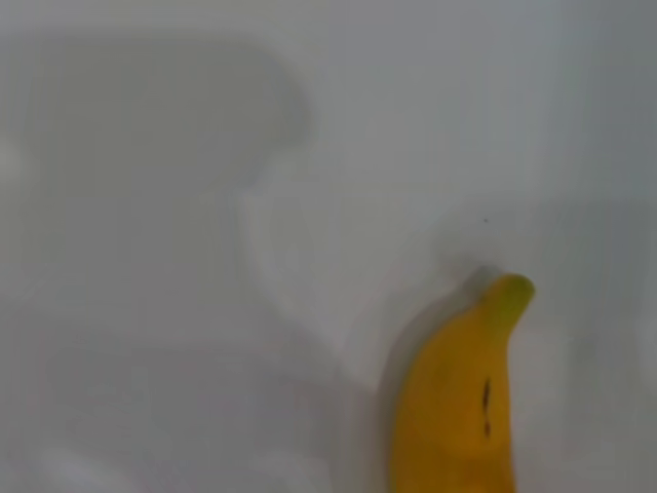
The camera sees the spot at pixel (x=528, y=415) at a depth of 9.7 inches.
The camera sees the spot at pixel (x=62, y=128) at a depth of 7.2 inches.
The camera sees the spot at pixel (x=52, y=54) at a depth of 7.1 inches.
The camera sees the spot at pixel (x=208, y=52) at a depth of 7.7 inches.
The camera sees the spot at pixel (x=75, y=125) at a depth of 7.2 inches.
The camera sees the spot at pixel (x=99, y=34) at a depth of 7.2 inches.
